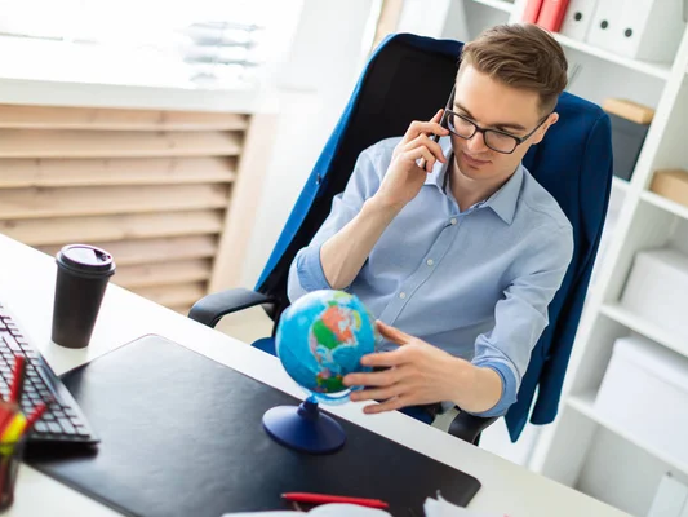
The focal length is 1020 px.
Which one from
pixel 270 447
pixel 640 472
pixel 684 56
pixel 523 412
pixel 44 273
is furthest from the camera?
pixel 640 472

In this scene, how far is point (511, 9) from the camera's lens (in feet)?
10.2

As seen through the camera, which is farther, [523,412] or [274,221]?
[274,221]

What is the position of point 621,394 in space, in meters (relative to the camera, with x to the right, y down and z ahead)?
(0.80, 0.39, 2.96)

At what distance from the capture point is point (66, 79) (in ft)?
8.65

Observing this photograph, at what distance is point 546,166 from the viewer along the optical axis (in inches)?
78.3

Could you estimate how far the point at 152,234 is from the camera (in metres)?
3.06

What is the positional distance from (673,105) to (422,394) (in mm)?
1624

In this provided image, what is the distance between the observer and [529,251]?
1.88 meters

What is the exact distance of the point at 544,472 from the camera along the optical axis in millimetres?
3174

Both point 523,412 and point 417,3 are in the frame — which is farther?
point 417,3

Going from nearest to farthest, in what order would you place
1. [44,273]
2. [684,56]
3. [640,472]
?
[44,273], [684,56], [640,472]

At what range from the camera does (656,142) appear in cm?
278

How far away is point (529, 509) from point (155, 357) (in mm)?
583

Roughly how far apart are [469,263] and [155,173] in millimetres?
1359

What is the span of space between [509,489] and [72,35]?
6.19 feet

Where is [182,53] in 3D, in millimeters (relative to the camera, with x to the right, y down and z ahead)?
(-464, -589, 2954)

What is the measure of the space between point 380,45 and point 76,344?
88 centimetres

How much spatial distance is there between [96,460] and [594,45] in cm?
216

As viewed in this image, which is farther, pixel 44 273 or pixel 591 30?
pixel 591 30

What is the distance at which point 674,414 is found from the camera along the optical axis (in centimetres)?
284

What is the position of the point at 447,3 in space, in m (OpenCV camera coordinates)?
(0.33, -0.82, 3.29)

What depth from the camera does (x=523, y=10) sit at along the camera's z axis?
3048mm
